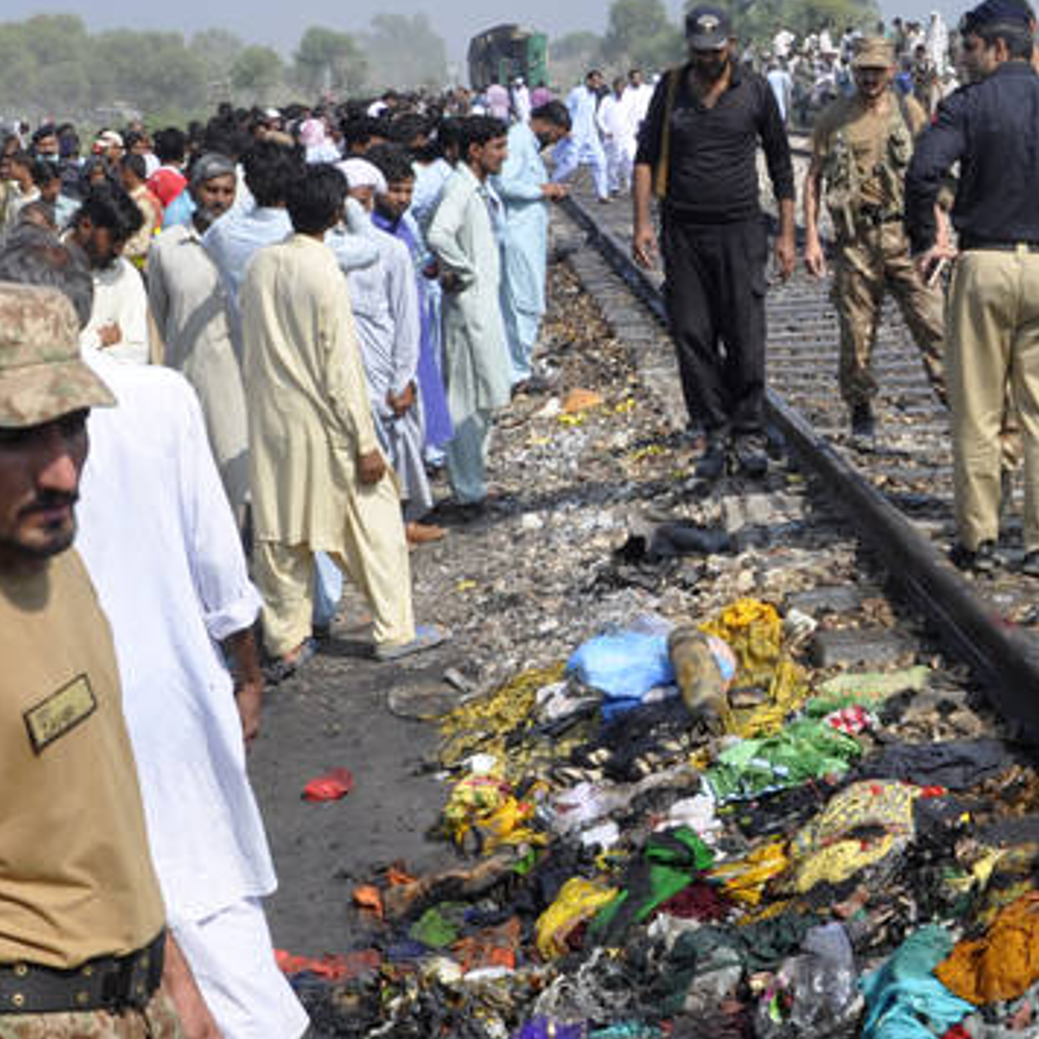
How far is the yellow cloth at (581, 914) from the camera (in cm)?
615.6
